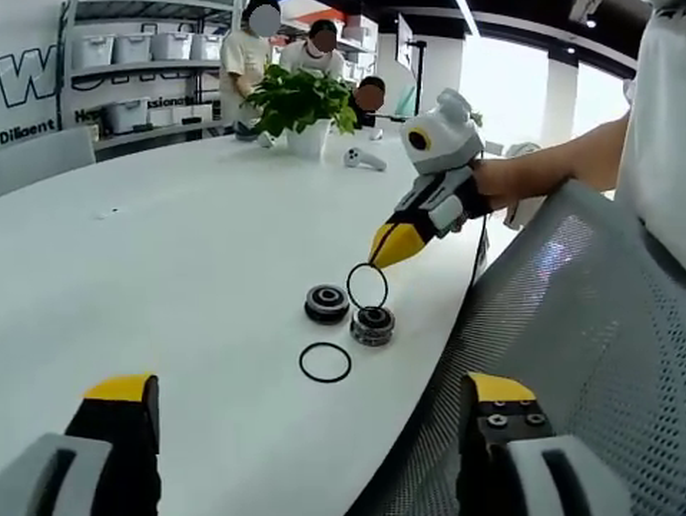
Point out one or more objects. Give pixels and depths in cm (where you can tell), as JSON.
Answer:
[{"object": "plant", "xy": [298, 101], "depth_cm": 81.5}, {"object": "ring", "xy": [367, 287]}]

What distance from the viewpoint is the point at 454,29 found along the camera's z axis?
4.083 metres

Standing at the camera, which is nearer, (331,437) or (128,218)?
(331,437)

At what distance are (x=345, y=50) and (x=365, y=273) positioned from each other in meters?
4.640

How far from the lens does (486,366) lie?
23.7cm

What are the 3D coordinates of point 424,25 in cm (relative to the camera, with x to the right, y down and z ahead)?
(162.9, -426.9, 424.8)

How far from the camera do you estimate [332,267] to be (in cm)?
37.9

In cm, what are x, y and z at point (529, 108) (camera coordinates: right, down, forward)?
(331.8, -252.6, 407.1)

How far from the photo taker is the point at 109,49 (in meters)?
1.209

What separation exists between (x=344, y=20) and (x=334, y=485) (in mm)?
5293

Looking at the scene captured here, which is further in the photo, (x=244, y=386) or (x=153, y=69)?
(x=153, y=69)

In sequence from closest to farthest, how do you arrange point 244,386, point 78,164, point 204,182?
point 244,386 → point 204,182 → point 78,164

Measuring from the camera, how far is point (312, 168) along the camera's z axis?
0.806 m

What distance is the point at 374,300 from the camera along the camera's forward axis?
0.330m

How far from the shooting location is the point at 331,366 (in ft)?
0.801

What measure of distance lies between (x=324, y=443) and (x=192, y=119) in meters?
2.749

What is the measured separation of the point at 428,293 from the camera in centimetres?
35.1

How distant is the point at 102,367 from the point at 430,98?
589.2 centimetres
